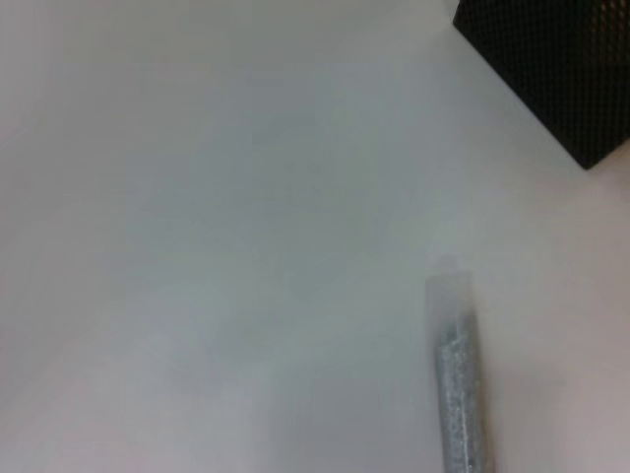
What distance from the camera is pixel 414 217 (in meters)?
0.202

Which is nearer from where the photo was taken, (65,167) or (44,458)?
(44,458)

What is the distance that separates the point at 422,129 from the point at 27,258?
141mm

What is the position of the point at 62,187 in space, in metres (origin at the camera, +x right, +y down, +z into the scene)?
(-0.089, -0.017, 0.207)

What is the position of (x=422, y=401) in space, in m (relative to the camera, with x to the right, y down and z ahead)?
(0.032, 0.052, 0.189)

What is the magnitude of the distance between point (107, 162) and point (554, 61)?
0.489 ft

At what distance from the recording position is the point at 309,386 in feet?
0.626

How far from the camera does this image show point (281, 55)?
21.6 centimetres

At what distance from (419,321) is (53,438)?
0.399ft

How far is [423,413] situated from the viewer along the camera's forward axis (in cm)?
18.8

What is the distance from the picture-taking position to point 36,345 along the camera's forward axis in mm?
195

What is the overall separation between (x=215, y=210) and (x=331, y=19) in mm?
82

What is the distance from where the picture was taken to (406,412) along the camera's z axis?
188 mm

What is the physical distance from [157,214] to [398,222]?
82 mm

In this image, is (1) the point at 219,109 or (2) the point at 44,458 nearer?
(2) the point at 44,458

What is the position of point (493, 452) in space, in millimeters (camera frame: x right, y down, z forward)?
(51, 64, 180)

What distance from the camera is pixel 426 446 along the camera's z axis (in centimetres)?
18.6

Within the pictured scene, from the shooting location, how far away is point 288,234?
20.2cm

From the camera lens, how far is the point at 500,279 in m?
0.197
